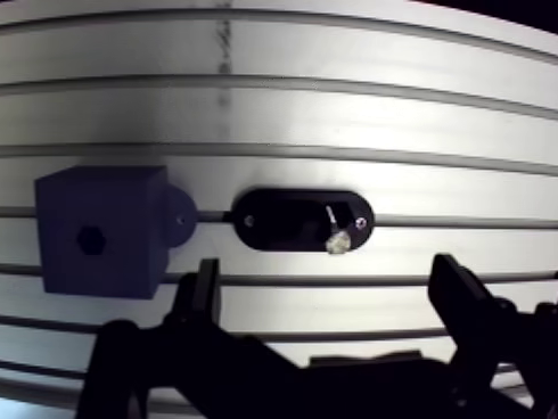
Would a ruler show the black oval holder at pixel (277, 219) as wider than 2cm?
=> yep
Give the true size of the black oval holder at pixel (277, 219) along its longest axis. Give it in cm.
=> roughly 10.9cm
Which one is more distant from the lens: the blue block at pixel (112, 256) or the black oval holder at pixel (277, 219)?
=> the black oval holder
